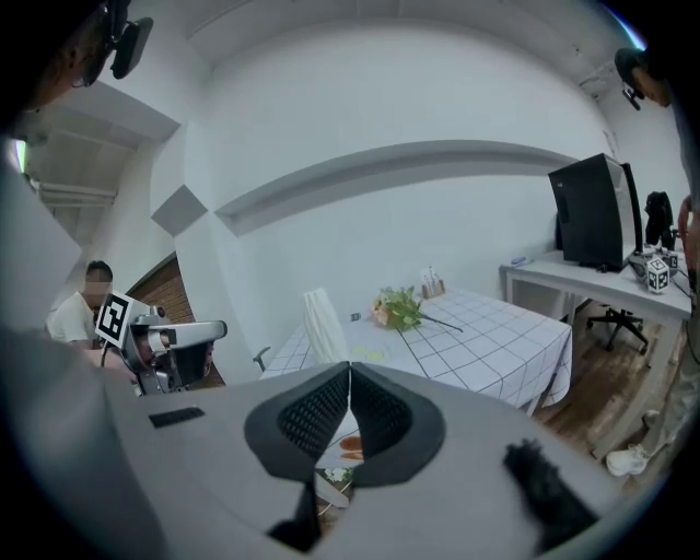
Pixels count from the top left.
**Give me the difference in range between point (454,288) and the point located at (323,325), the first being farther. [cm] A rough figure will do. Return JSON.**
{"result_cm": 43}

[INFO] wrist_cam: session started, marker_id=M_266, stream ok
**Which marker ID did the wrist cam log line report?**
The log line reported marker ID M_266.

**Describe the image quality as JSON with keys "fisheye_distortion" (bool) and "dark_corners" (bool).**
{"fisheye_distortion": true, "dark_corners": true}

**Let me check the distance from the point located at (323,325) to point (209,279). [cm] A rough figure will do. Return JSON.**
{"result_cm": 89}

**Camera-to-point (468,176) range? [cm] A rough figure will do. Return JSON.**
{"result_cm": 77}

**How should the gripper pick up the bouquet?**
Gently by the stems, avoiding the petals.

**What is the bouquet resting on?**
The bouquet is lying on the table with the white checked tablecloth.

